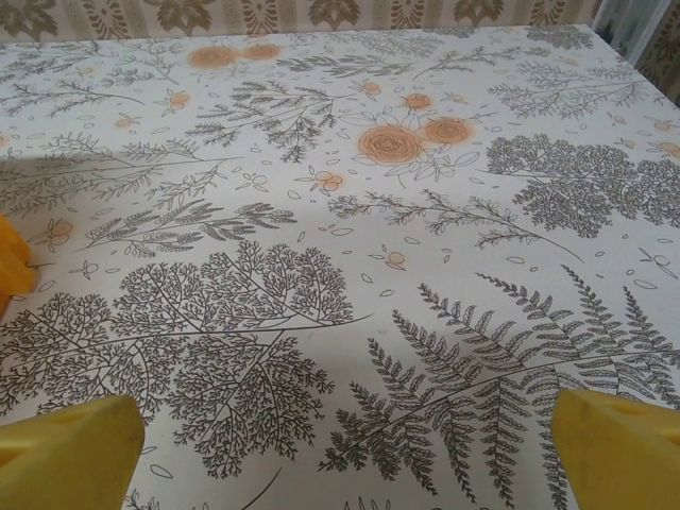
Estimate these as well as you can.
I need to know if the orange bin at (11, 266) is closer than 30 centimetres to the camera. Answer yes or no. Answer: yes
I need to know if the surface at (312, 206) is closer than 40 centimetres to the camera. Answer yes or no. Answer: yes
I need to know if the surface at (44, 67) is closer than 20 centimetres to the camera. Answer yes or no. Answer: no
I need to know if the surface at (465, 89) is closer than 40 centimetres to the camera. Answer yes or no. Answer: yes
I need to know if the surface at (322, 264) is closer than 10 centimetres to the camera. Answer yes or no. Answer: no
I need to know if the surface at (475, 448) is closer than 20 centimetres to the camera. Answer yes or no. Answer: yes
